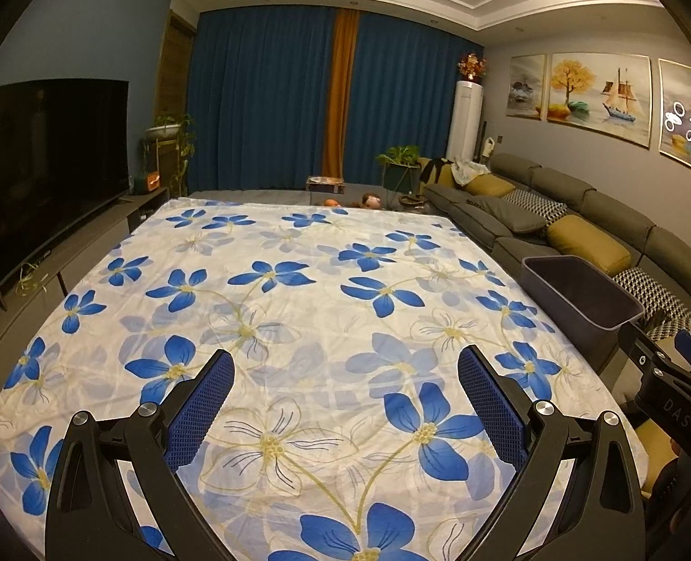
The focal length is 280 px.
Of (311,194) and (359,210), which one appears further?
(311,194)

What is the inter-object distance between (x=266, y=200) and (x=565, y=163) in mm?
3058

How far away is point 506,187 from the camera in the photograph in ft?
6.95

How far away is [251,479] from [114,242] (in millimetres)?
1625

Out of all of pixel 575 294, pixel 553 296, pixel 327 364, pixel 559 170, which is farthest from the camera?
pixel 559 170

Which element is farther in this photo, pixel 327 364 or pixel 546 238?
pixel 546 238

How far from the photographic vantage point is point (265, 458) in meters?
0.17

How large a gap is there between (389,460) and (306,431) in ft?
0.23

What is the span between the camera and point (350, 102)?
2805 mm

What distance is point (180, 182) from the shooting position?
1.99 meters

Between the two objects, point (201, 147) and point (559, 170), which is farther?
point (201, 147)

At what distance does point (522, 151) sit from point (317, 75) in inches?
96.46

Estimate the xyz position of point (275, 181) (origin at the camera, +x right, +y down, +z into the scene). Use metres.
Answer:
(-0.855, -1.217, 3.191)

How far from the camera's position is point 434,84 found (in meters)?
2.74

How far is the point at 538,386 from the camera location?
0.25 m

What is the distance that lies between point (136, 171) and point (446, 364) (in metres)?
2.56

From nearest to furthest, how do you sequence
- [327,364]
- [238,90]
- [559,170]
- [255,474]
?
[255,474] < [327,364] < [559,170] < [238,90]

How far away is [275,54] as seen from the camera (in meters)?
2.34

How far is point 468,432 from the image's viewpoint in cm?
20.5

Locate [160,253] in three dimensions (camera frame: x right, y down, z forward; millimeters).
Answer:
(-328, -46, 413)

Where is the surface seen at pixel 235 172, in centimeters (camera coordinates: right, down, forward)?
(-135.3, -132.5, 303.9)

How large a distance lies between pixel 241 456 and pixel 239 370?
0.298 feet

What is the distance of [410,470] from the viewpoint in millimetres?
175
